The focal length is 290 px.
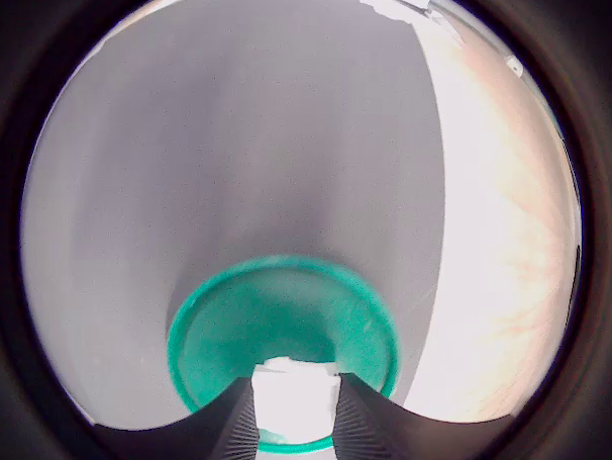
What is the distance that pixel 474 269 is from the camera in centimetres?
10.8

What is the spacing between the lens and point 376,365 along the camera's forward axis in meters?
0.095

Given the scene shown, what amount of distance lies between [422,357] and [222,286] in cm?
8.6

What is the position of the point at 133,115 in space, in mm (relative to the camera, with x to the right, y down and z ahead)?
(-82, -56, 96)

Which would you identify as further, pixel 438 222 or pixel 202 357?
pixel 438 222

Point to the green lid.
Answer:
(282,319)

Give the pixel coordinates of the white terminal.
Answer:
(296, 394)

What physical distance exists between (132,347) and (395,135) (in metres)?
0.144

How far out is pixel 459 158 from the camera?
114mm

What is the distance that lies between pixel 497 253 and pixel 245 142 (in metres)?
0.130

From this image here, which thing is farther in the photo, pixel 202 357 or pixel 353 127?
pixel 353 127

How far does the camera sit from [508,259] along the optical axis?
0.113 m

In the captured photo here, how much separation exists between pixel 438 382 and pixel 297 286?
0.086m

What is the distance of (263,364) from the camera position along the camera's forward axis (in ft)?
0.297

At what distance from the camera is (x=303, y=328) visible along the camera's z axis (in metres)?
0.094

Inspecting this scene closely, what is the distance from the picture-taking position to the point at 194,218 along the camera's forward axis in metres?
0.095

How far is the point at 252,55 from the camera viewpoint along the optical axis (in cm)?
10.7

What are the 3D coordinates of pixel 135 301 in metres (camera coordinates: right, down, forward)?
(-0.066, 0.028, 0.088)

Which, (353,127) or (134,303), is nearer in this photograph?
(134,303)
